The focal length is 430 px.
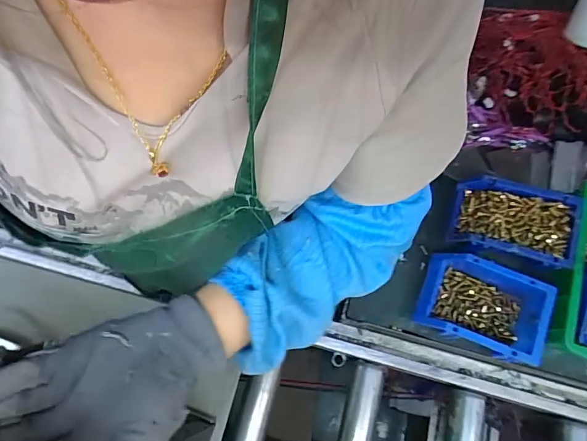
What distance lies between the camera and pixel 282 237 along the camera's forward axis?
0.35m

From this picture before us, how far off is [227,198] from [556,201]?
51.8 centimetres

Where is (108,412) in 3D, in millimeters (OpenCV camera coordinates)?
(-122, 126, 283)

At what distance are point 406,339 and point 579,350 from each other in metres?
0.21

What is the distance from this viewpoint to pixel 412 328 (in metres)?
0.62

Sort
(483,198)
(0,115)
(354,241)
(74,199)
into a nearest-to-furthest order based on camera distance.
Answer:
1. (0,115)
2. (74,199)
3. (354,241)
4. (483,198)

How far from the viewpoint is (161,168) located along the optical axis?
0.24m

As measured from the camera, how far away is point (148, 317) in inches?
12.10

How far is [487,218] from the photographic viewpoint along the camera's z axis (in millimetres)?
606

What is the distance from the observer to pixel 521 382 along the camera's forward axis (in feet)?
2.02

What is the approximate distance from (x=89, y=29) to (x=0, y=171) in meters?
0.10

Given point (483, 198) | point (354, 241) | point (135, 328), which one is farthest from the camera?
point (483, 198)

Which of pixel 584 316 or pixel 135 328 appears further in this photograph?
pixel 584 316

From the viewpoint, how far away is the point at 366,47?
211 millimetres

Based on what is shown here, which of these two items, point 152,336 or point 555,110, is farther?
point 555,110

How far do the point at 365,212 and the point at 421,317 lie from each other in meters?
0.33

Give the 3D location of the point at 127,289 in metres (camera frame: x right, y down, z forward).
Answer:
(-0.266, 0.110, 0.689)

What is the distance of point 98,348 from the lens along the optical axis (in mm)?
295

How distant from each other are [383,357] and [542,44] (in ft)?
1.79

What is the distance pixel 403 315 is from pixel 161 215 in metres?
0.45

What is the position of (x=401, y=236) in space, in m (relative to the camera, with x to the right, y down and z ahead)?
(0.085, 0.012, 0.337)

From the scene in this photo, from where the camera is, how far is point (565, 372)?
1.965 feet

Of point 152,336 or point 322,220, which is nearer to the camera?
point 152,336
